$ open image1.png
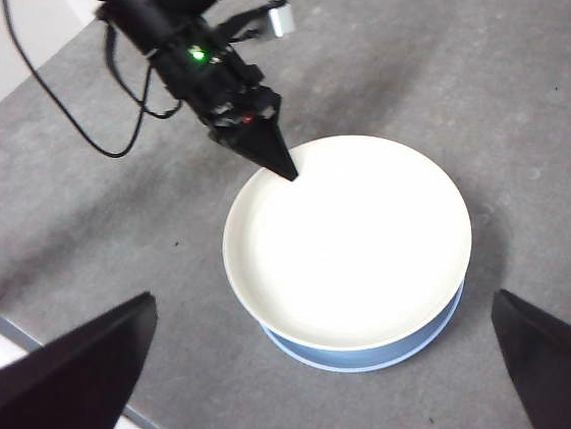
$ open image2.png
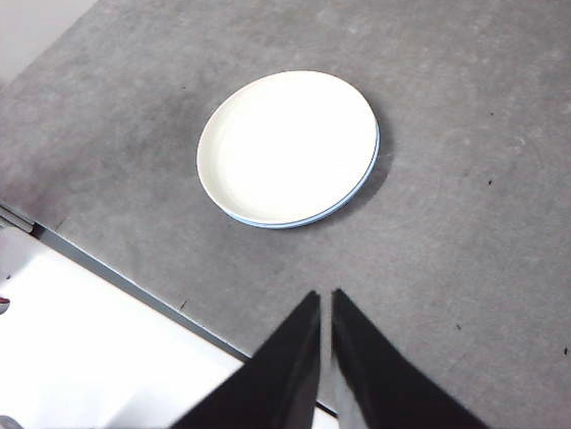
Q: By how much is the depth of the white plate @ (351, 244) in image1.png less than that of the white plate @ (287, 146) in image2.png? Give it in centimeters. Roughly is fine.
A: 13 cm
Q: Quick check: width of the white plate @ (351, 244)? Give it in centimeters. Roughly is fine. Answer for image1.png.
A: 19 cm
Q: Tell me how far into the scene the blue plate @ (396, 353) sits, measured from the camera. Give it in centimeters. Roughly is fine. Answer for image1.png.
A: 36 cm
